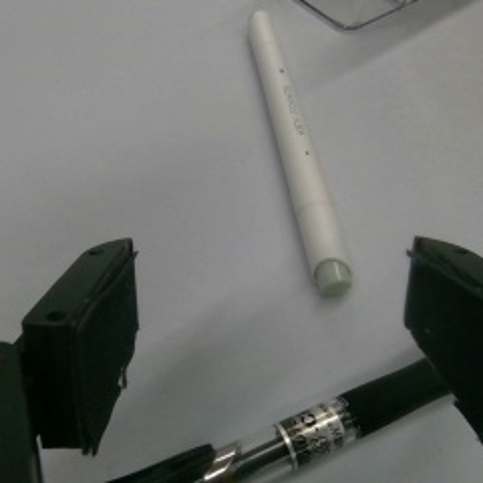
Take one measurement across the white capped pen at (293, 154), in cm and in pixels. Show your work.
Real size: about 1.2 cm
Endpoints: (279, 159), (312, 149)
Size in the image = sqrt((312 - 279)^2 + (159 - 149)^2) = 34 px
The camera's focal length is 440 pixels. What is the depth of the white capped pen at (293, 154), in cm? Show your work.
Depth = focal length * real size / size in the image = 440 * 1.2 / 34 = 15.5 cm
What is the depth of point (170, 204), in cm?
15.8
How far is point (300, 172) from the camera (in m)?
0.155
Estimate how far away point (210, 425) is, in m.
0.119
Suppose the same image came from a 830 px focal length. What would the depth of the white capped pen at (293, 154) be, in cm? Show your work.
Depth = focal length * real size / size in the image = 830 * 1.2 / 34 = 29.3 cm
